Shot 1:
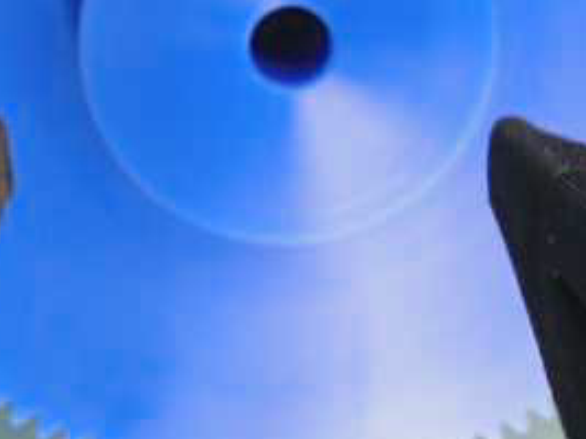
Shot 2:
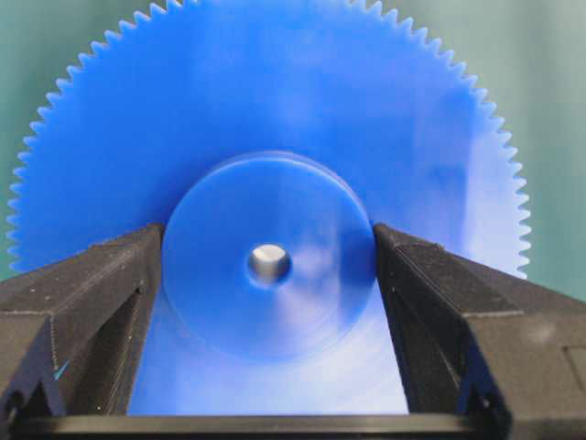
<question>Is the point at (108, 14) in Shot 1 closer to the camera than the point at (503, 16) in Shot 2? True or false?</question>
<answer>true</answer>
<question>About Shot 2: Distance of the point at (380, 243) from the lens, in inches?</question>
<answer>5.9 inches</answer>
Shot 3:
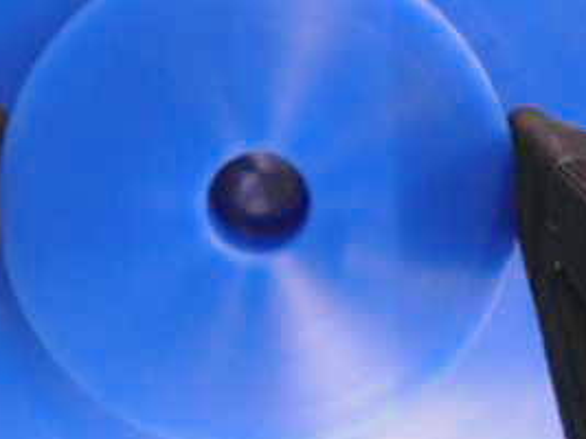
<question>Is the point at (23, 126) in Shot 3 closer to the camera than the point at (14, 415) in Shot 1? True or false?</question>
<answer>true</answer>
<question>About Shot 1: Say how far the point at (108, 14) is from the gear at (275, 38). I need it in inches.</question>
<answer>1.0 inches</answer>
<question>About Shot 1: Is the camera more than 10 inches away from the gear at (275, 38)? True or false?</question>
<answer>false</answer>
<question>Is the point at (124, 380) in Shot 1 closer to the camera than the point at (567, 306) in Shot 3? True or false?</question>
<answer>false</answer>
